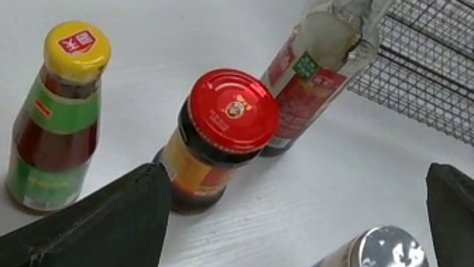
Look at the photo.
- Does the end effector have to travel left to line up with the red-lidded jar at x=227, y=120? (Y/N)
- Y
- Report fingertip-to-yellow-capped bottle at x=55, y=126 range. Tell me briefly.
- About 23.2 cm straight-line.
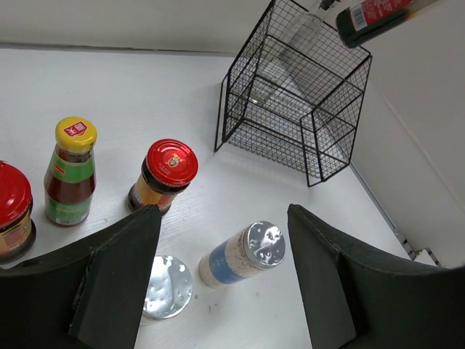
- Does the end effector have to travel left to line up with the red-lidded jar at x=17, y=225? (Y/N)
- Y
